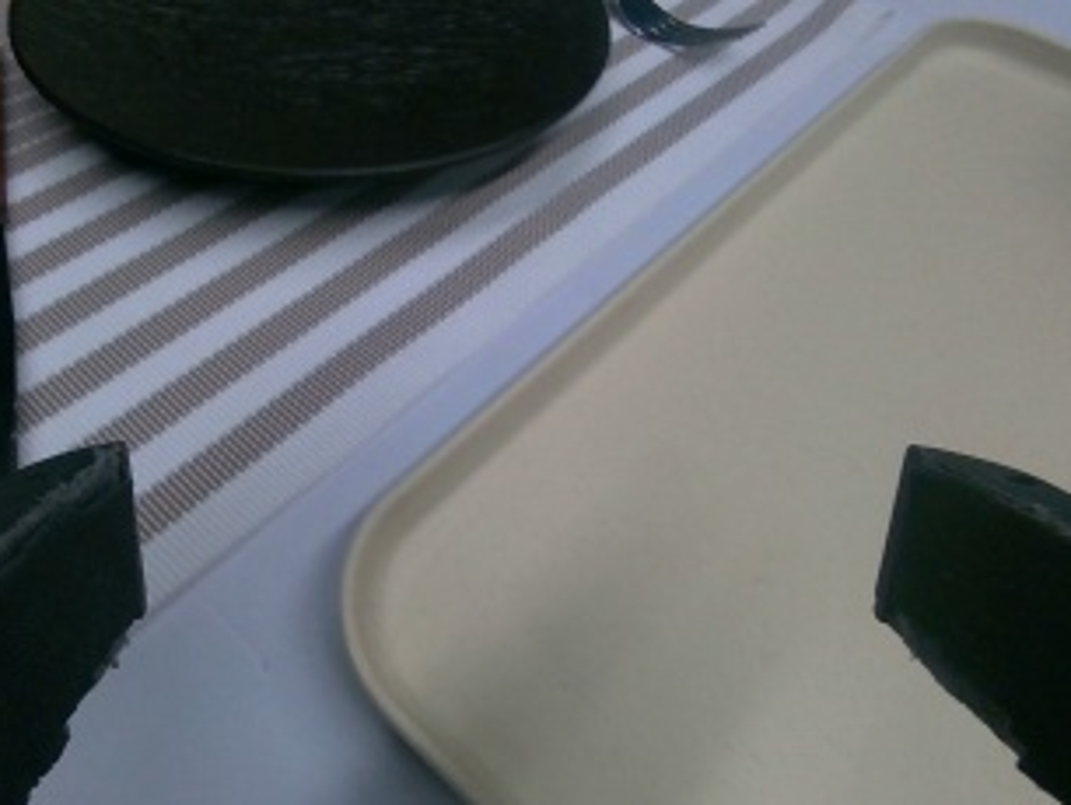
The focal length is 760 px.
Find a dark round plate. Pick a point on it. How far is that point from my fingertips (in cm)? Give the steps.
Where the fingertips would meet: at (505, 471), depth: about 11.4 cm
Dark round plate: at (274, 89), depth: about 26.1 cm
Ahead = object depth - fingertip depth = 26.1 - 11.4 = 14.7 cm
Right of the fingertips: about -6.7 cm
Down from the fingertips: about -12.2 cm
Straight-line distance = sqrt(ahead^2 + right^2 + down^2) = sqrt(14.7^2 + (-6.7)^2 + (-12.2)^2) = 20.2 cm
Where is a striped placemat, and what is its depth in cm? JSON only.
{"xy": [246, 316], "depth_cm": 21.2}
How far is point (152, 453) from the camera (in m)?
0.18
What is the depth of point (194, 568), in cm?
16.8
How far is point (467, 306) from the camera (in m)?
0.22
